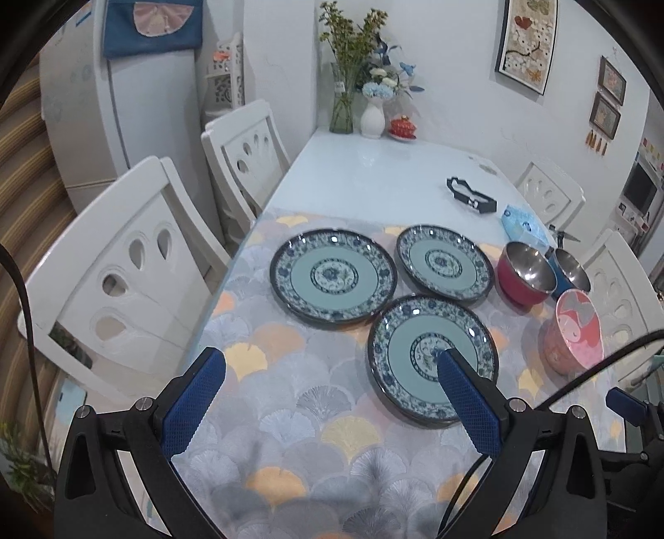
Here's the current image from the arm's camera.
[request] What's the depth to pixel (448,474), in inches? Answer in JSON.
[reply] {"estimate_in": 7.4}
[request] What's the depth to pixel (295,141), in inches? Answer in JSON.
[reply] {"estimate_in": 32.9}
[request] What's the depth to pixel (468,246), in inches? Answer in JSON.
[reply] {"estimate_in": 16.4}
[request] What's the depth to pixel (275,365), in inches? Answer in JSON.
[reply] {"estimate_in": 10.5}
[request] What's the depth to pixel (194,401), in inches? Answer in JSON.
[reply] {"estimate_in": 3.0}
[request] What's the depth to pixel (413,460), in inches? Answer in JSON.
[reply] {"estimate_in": 8.0}
